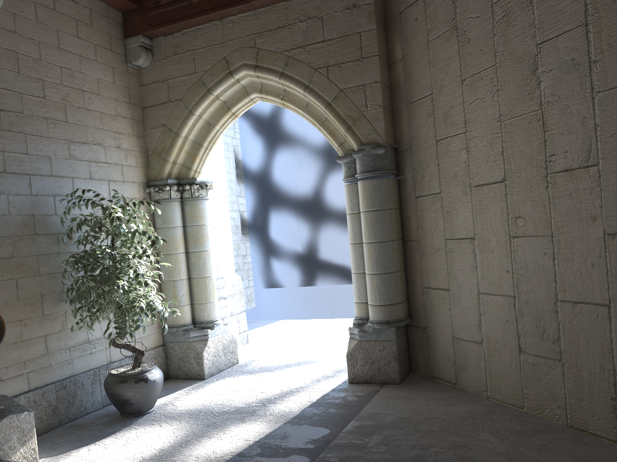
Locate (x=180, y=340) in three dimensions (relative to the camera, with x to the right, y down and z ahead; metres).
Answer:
(-1.11, 0.95, 4.70)

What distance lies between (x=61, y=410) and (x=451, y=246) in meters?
2.88

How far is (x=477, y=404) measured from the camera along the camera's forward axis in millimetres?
3386

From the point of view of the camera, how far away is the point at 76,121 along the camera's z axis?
13.5 feet

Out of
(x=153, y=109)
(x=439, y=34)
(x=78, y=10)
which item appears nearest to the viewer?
(x=439, y=34)

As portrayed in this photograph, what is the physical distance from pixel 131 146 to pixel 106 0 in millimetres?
1145

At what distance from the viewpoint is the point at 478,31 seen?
3.34 meters

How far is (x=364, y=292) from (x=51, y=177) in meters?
2.41

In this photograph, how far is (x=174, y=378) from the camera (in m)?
4.74

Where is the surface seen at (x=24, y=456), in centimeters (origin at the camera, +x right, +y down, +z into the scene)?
(-156, 124, 296)

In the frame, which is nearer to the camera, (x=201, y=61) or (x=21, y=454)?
(x=21, y=454)

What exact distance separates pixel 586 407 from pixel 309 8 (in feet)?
10.7

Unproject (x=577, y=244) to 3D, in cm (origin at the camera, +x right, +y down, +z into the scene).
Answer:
(136, 7, 278)

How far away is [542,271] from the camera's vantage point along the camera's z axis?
3.00 m

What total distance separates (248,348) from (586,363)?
3737 mm

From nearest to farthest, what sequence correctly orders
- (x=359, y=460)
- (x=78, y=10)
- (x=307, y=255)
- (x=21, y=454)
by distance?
1. (x=359, y=460)
2. (x=21, y=454)
3. (x=78, y=10)
4. (x=307, y=255)

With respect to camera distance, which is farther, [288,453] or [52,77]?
[52,77]

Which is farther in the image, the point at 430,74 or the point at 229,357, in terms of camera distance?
the point at 229,357

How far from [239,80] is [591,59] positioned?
2707mm

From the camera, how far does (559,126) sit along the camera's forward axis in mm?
2841

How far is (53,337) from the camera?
3719mm

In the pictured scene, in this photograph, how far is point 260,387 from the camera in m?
4.23

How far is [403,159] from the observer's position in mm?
4186
